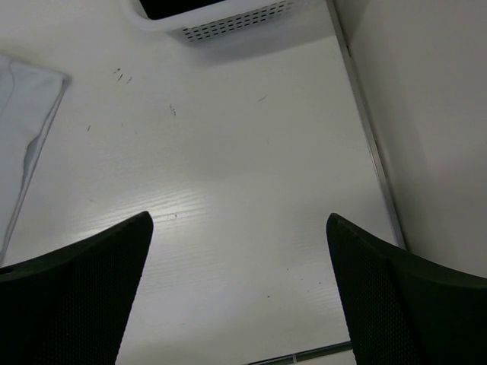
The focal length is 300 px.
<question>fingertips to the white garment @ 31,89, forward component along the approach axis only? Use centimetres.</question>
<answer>Close to 27.7cm.</answer>
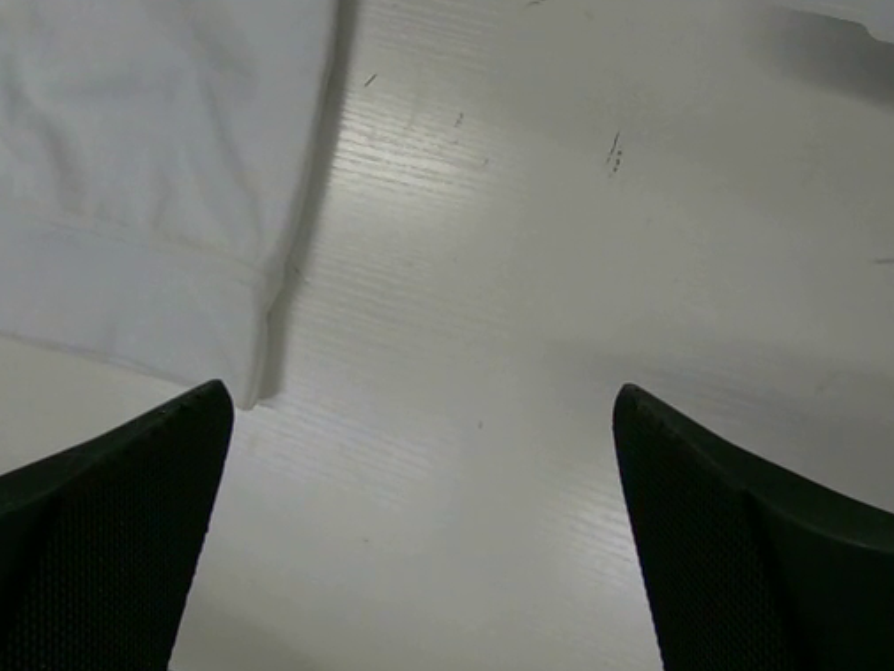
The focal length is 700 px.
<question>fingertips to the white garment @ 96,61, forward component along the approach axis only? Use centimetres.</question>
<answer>Close to 24.0cm.</answer>
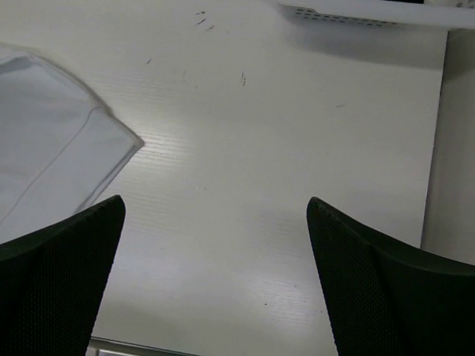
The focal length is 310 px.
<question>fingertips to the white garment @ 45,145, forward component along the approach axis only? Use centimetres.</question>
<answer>Close to 18.0cm.</answer>
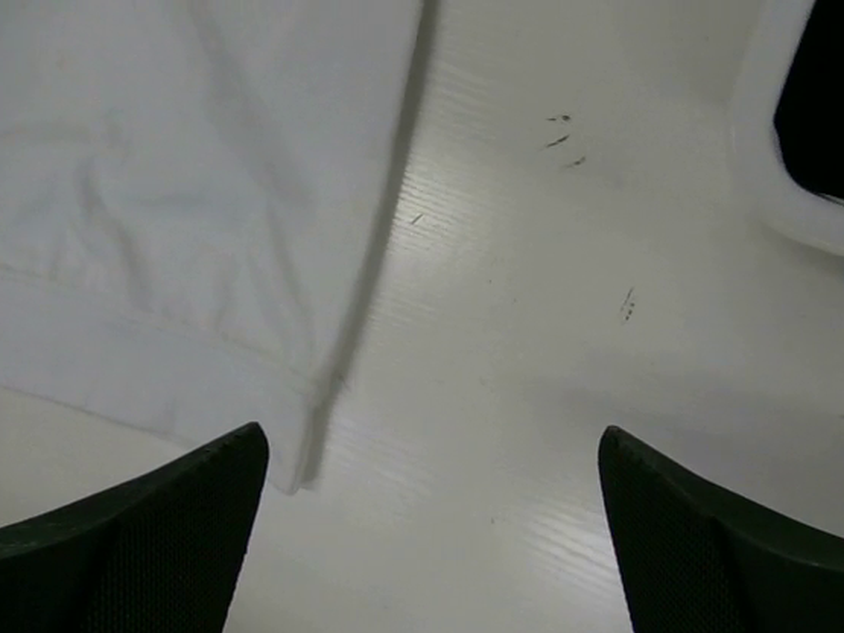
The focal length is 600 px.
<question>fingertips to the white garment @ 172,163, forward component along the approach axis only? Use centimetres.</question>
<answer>Close to 21.8cm.</answer>
